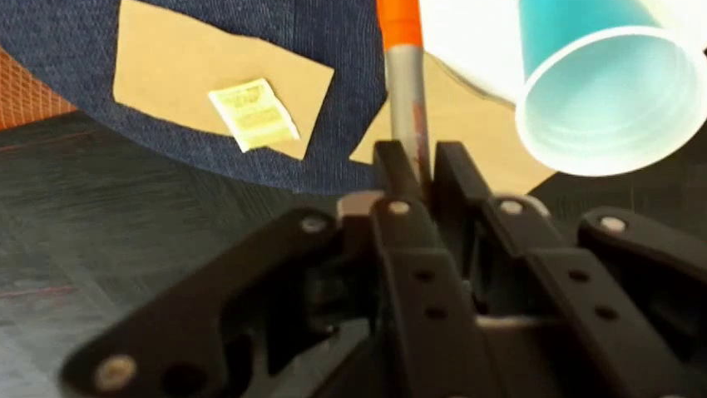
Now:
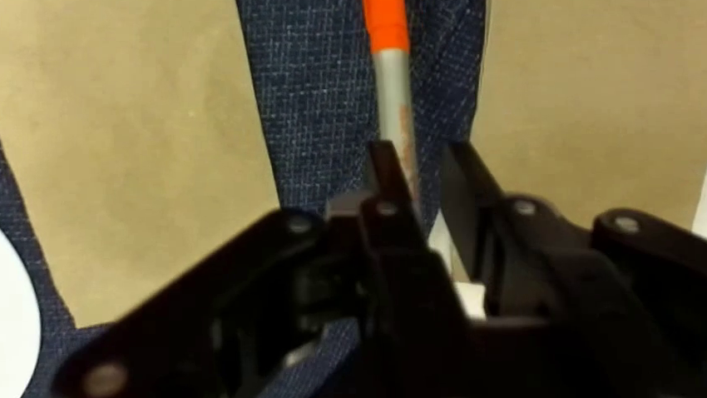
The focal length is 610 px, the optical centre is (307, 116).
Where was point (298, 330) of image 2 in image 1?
on the gripper
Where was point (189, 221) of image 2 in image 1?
out of view
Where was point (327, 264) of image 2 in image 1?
on the gripper
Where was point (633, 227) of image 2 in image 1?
on the gripper
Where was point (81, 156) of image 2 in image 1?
out of view
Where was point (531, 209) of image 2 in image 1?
on the gripper
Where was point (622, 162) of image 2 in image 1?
out of view
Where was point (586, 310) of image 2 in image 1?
on the gripper
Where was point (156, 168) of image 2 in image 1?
out of view
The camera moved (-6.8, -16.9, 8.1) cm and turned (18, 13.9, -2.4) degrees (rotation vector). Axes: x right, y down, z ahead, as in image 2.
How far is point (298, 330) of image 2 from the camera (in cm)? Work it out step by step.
Same point in image 1: it moves with the camera, so can't triangulate
Depth by eye ≈ 12.2 cm
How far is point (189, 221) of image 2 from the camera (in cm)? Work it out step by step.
Same point in image 1: out of view, so can't triangulate
Depth by eye ≈ 26.9 cm
